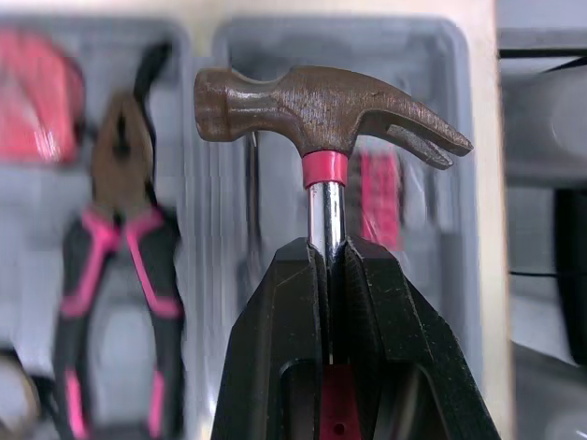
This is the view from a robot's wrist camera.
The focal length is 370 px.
The camera is separated from the point at (29,258) by 16 cm.
Looking through the camera, the point at (207,63) is about 17 cm away.
The camera's distance to the point at (450,48) comes out to 18 cm.
Comparing the point at (27,422) with the point at (404,97), the object at greater depth is the point at (27,422).
Taking depth into account, the point at (27,422) and the point at (450,48) are 26 cm apart.
Taking depth into account, the point at (404,97) and the point at (88,295) are 15 cm apart.
In camera coordinates, the point at (297,30) has a depth of 17 cm.
From the look of it, the point at (88,295) is 16 cm from the camera.
